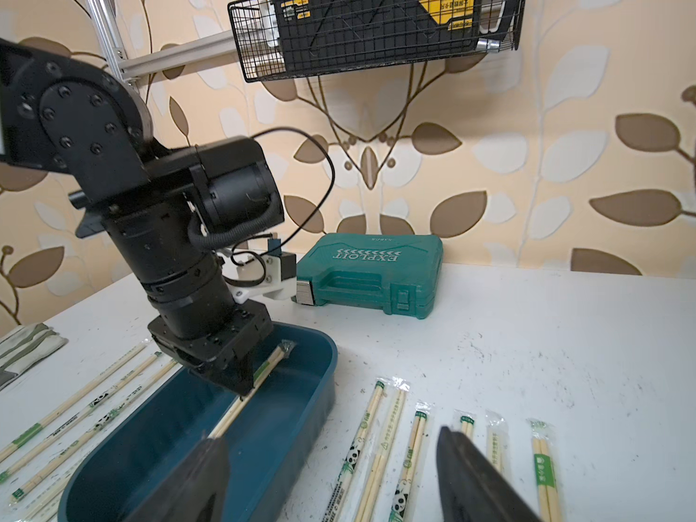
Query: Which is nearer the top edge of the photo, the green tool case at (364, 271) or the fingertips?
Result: the green tool case at (364, 271)
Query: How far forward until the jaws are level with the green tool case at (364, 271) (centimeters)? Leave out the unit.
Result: 39.9
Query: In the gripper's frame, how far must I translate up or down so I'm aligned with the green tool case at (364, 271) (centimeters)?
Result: down: 13.2
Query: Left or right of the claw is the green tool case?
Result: right
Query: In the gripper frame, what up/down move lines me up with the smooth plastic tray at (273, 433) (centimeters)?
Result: down: 20.6
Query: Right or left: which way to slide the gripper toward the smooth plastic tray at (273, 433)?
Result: left
